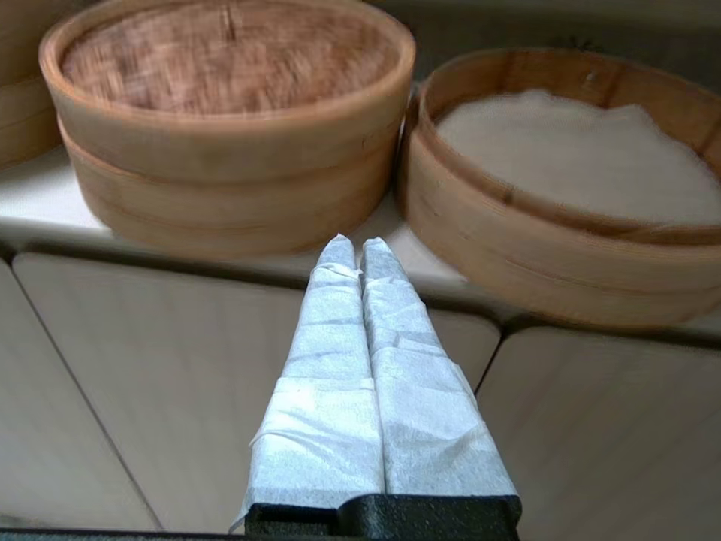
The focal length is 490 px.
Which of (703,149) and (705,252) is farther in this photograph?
(703,149)

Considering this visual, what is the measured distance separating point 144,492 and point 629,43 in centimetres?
100.0

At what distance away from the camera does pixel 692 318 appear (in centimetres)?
34.5

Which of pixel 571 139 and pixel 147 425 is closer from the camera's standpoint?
pixel 571 139

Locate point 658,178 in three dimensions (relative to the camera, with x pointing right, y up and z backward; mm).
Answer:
(227, 70, -397)

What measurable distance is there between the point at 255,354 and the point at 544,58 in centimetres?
37.6

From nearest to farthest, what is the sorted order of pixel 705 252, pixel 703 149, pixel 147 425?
pixel 705 252, pixel 703 149, pixel 147 425

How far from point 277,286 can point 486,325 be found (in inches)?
6.37

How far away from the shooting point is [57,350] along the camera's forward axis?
488 millimetres

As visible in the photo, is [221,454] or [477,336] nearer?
[477,336]

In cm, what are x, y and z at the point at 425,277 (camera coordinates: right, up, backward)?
(4.6, -0.5, -35.8)

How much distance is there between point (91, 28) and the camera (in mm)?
371

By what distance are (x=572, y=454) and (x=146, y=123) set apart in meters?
0.473

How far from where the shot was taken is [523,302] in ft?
1.085

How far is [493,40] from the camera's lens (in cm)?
67.6

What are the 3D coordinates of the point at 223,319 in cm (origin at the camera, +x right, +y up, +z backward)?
(-11.8, -4.2, -41.0)

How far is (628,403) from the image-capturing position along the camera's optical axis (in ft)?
1.365

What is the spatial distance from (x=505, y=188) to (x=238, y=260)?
187 millimetres

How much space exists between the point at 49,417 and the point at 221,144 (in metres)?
0.544

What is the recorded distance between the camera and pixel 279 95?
1.009 feet

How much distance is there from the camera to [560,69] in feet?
1.529

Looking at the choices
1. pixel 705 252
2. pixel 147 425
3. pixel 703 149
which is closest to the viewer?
pixel 705 252

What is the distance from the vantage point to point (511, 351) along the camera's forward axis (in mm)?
387
